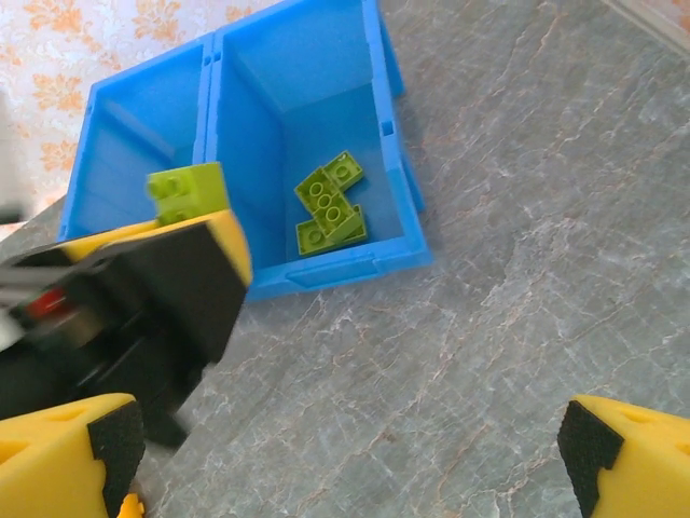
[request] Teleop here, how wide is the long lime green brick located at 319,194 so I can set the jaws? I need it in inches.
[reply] 1.3in
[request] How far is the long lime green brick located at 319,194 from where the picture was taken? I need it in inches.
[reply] 14.5in
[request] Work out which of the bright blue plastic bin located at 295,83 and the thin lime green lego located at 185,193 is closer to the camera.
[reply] the thin lime green lego
